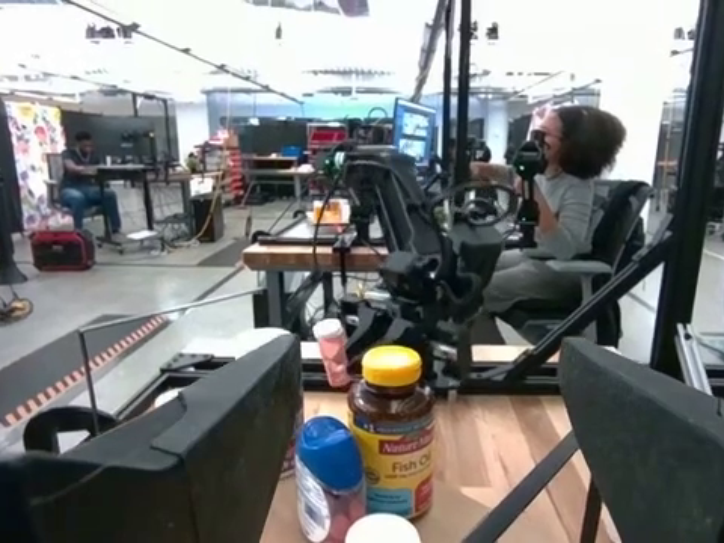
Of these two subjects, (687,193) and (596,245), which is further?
(596,245)

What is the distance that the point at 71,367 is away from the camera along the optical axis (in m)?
2.74

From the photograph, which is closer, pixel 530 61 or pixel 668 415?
pixel 668 415

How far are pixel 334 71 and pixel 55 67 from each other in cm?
279.3

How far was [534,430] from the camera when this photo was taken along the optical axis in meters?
0.60

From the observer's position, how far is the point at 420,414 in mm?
383

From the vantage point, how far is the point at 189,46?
16.650 feet

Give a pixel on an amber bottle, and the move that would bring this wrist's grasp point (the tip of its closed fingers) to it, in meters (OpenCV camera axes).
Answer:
(392, 430), offset (0.007, 0.104, 0.270)

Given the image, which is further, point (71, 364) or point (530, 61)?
point (530, 61)

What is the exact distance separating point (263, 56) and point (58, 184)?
8.057ft

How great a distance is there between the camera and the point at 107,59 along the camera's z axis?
513.6 centimetres

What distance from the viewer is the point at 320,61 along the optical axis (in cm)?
506.5

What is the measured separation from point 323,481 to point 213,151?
5.46m

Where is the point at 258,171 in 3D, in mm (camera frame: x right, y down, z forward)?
(-1110, -1088, 5397)

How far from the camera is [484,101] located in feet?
15.90

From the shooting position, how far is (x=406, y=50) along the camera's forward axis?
500.0cm

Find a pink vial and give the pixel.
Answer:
(335, 352)

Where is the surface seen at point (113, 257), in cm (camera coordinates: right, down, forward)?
(-253.4, -14.5, 517.1)

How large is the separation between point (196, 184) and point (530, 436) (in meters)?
5.43
